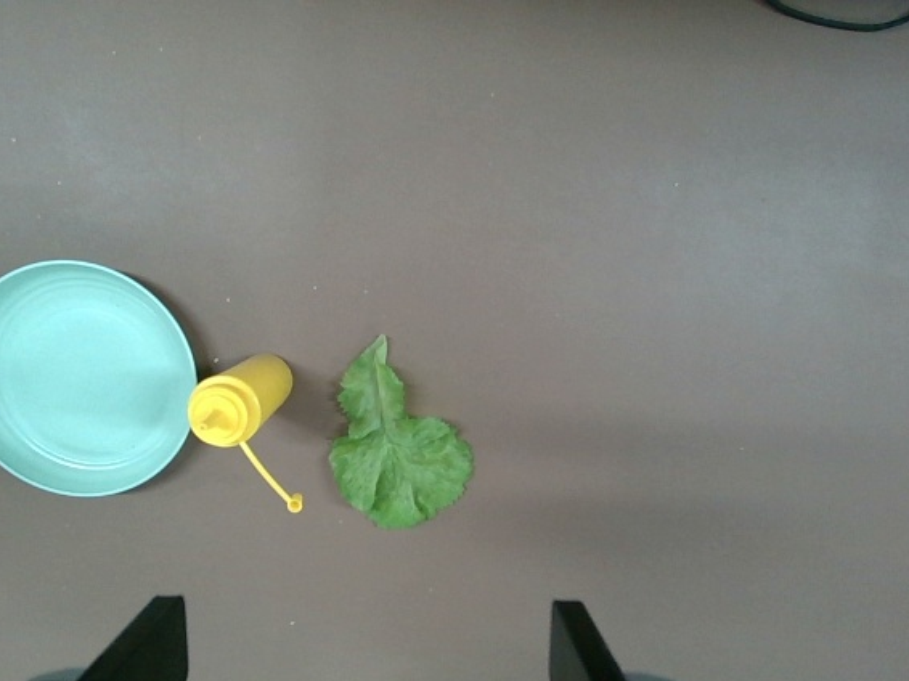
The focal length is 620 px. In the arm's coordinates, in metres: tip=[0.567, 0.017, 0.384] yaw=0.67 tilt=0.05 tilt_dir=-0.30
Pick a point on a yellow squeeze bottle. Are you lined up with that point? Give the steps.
Yellow squeeze bottle: at (230, 405)
Spot straight below the gripper: (385, 390)
Gap right in the image ≈ -0.096 m
Gap up in the image ≈ 0.015 m (measured in the arm's xy plane; from this camera angle, the point appears below the landing spot)
Image right, in the arm's axes = (cos(yaw), sin(yaw)) = (cos(0.67), sin(0.67)) = (0.784, 0.621)
Image up, in the arm's axes = (-sin(yaw), cos(yaw)) = (-0.621, 0.784)
Move = gap right × image right + gap up × image up = -0.096 × (0.784, 0.621) + 0.015 × (-0.621, 0.784) = (-0.085, -0.048) m
Goal = tip + move = (0.567, 0.017) + (-0.085, -0.048) = (0.482, -0.031) m
Distance to move = √((-0.085)² + (-0.048)²) = 0.098 m
Lined up (within 0.02 m)? 0.098 ≥ 0.02, so no
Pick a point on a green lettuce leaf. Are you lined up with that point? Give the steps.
Green lettuce leaf: at (402, 466)
Spot straight below the gripper: (385, 390)
Gap right in the image ≈ 0.012 m
Gap up in the image ≈ -0.068 m
Image right, in the arm's axes = (cos(yaw), sin(yaw)) = (cos(0.67), sin(0.67)) = (0.784, 0.621)
Image up, in the arm's axes = (-sin(yaw), cos(yaw)) = (-0.621, 0.784)
Move = gap right × image right + gap up × image up = 0.012 × (0.784, 0.621) + (-0.068) × (-0.621, 0.784) = (0.052, -0.046) m
Goal = tip + move = (0.567, 0.017) + (0.052, -0.046) = (0.619, -0.029) m
Distance to move = √(0.052² + (-0.046)²) = 0.069 m
Lined up (within 0.02 m)? 0.069 ≥ 0.02, so no
